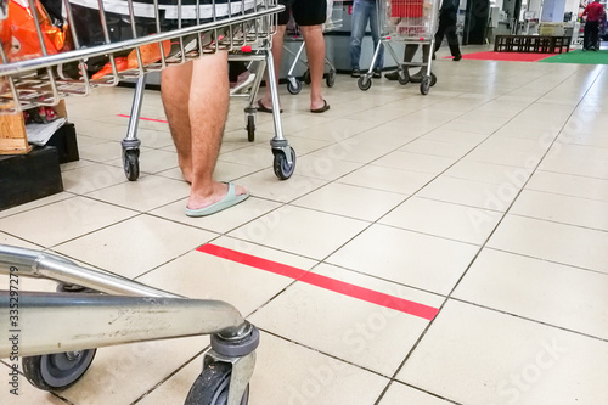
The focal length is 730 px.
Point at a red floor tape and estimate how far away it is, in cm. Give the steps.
Position in the image: (324, 282)
Opposite edges: (202, 246), (435, 314)
Apparent size = sqrt((435 - 202)**2 + (314 - 246)**2) = 243 px
True size ~ 58.0 cm
Depth = focal length * true size / apparent size = 730 * 58.0 / 243 = 174.2 cm
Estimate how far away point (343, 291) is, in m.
1.742
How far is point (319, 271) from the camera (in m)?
1.824
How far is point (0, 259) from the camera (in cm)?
128.2
